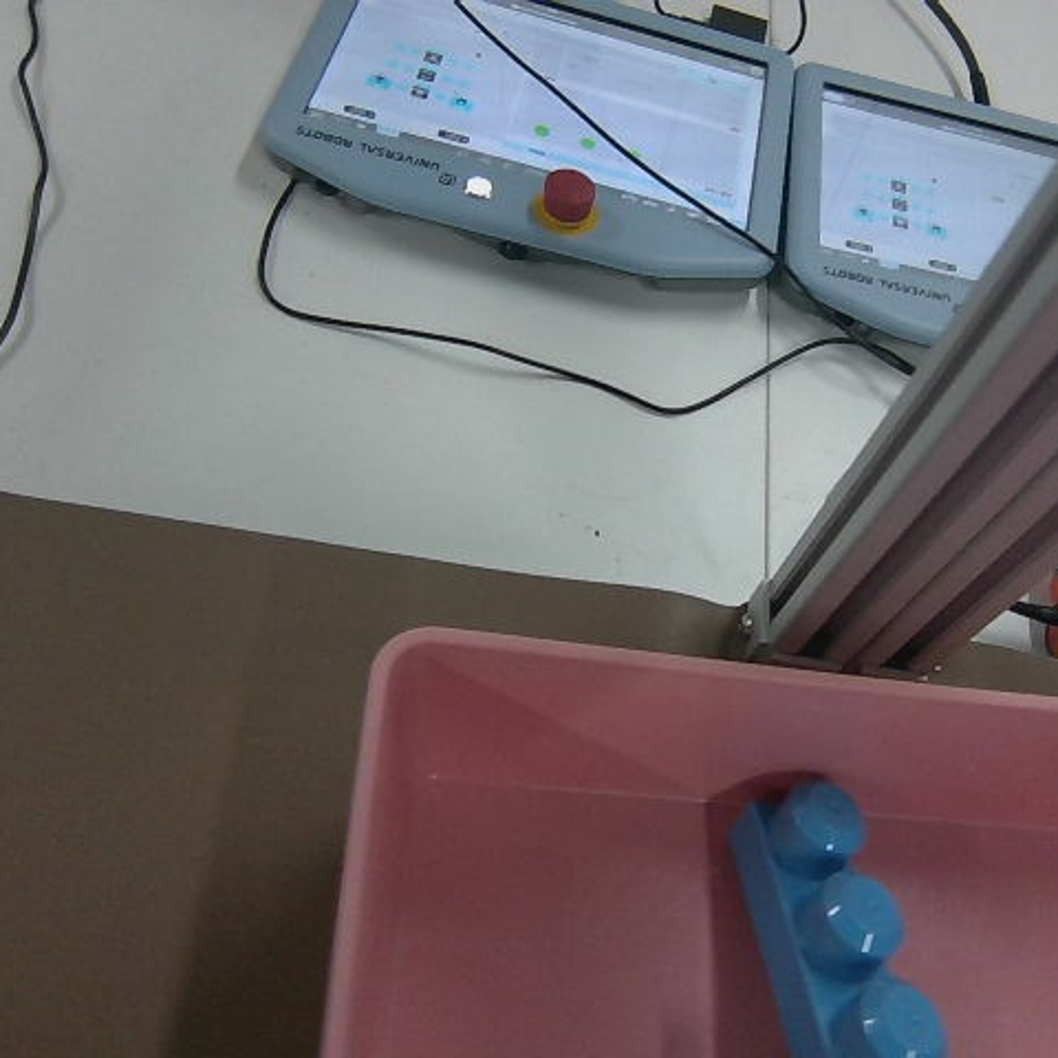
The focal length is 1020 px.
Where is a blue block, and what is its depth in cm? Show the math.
Pixel: (829, 926)
Endpoints: (766, 956), (897, 913)
Apparent size = √((897 - 766)² + (956 - 913)²) = 138 px
True size ≈ 4.3 cm
Distance from the camera = focal length × true size / apparent size = 1020 × 4.3 / 138 = 31.8 cm
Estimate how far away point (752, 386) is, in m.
0.594
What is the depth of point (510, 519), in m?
0.518
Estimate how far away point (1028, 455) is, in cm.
25.0
